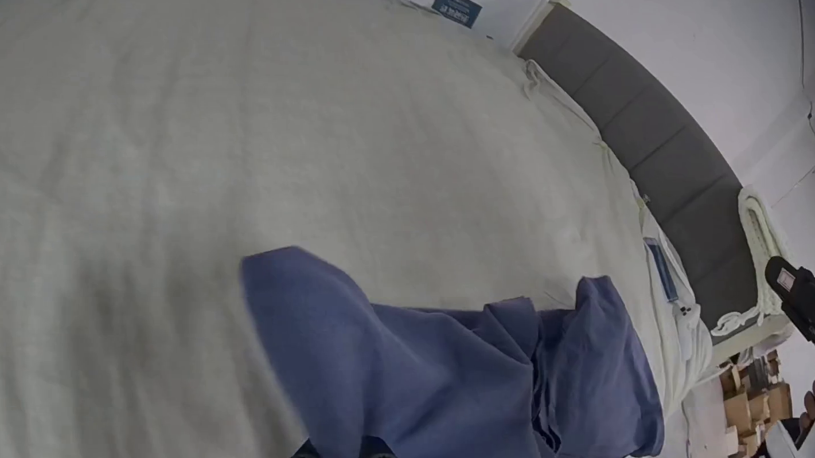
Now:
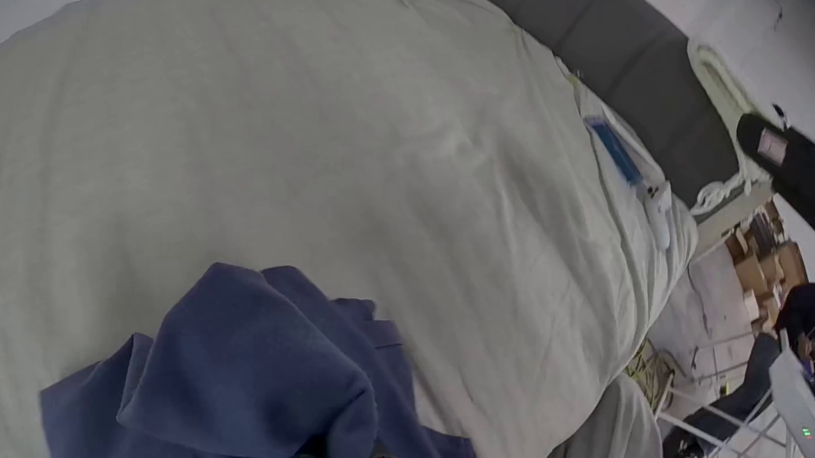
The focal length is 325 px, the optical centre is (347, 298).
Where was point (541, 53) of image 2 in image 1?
[620, 171]
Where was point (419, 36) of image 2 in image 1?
[542, 132]
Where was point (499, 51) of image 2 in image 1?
[592, 163]
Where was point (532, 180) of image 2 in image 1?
[613, 279]
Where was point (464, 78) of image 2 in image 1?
[573, 180]
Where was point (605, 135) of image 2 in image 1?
[657, 255]
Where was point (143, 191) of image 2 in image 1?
[366, 176]
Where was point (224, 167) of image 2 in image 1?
[433, 189]
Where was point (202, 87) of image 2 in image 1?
[402, 109]
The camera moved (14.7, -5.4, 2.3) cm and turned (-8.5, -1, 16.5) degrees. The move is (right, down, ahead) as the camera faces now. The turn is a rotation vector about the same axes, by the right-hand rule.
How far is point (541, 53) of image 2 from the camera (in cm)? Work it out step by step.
Same point in image 1: (620, 171)
Lens distortion: too large to triangulate
Depth ≈ 47.9 cm
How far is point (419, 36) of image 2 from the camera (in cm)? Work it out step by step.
Same point in image 1: (542, 132)
Lens distortion: too large to triangulate
Depth ≈ 40.6 cm
